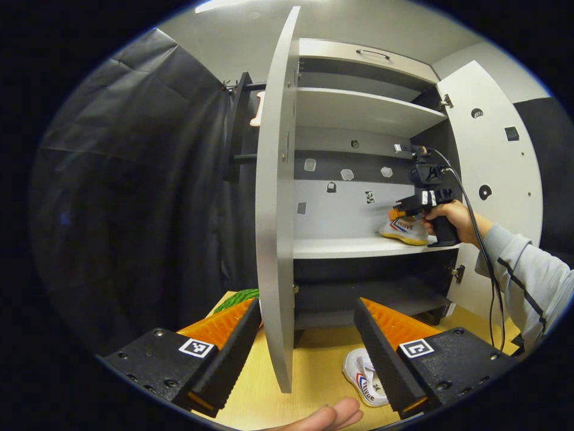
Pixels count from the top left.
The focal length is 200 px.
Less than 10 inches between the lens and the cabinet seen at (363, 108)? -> No
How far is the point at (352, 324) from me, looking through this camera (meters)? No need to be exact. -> 0.35
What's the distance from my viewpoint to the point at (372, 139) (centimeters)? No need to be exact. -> 60
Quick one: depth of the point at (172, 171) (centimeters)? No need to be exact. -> 64
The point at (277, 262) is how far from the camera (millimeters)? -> 131
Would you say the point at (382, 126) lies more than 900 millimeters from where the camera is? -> No
